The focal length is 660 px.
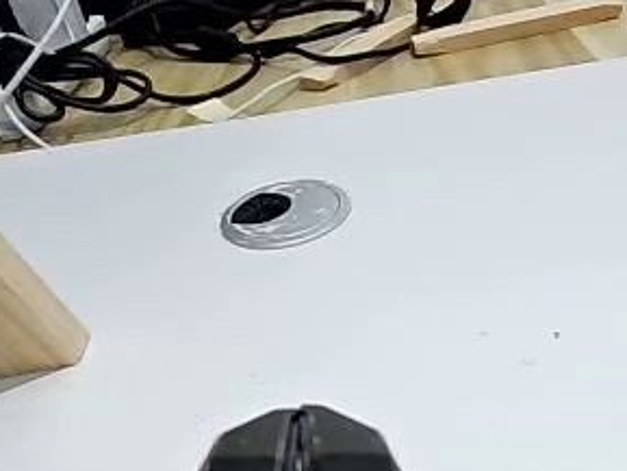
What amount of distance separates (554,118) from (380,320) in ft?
0.551

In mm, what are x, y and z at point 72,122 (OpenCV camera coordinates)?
(-169, -76, 488)

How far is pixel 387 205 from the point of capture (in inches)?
11.53

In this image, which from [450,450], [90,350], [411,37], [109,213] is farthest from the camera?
[411,37]

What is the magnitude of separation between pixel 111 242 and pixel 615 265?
20.9 centimetres

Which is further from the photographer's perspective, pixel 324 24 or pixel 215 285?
pixel 324 24

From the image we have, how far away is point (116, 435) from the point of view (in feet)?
0.640

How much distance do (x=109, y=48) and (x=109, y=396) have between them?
1.578 ft

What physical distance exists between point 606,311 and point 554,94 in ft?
0.600

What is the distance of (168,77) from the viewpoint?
1.770ft

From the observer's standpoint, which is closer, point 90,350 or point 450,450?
point 450,450

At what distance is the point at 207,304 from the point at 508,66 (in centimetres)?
27.5

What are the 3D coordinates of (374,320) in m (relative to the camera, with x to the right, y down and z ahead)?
(0.021, 0.029, 0.226)

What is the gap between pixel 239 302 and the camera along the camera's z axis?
0.809 ft

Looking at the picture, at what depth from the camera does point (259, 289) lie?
0.830ft

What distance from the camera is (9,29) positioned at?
1.707 feet

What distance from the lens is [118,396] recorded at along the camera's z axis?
0.210 meters

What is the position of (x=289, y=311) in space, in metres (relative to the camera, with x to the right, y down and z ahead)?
(-0.009, 0.027, 0.238)

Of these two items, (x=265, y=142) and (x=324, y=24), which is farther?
(x=324, y=24)

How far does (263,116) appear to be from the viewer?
1.339ft

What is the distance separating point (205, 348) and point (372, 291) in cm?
6.4

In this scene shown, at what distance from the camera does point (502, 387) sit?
0.622 ft

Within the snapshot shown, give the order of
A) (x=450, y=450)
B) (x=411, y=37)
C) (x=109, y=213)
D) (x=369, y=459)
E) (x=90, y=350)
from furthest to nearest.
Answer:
(x=411, y=37) > (x=109, y=213) > (x=90, y=350) > (x=450, y=450) > (x=369, y=459)
